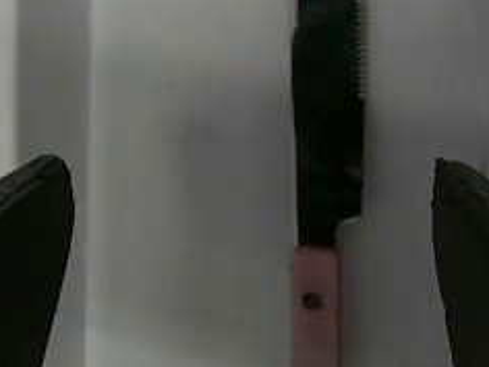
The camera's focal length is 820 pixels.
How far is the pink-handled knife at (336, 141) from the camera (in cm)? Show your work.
Physical span ≈ 1.5 cm
Endpoints: (296, 142), (363, 141)
Span in the image = √((363 − 296)² + (142 − 141)²) = 67 px
Distance = focal length × physical span / span in the image = 820 × 1.5 / 67 = 18.4 cm
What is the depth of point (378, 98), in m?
0.186
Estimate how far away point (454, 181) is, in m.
0.129
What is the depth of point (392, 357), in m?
0.201
